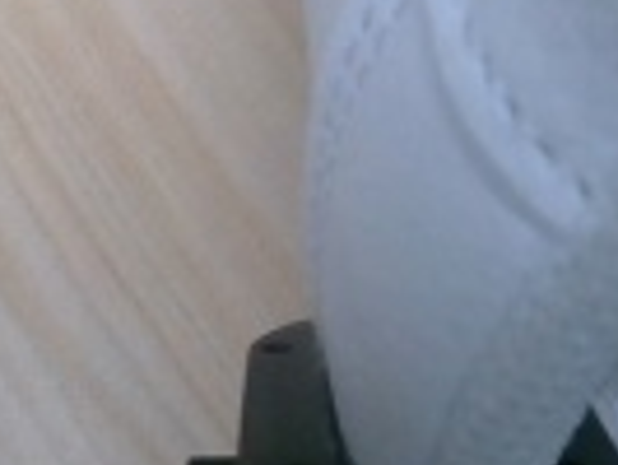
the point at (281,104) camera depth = 151 mm
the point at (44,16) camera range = 152 mm
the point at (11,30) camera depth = 152 mm
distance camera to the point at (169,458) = 157 mm
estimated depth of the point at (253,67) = 151 mm
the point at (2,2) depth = 152 mm
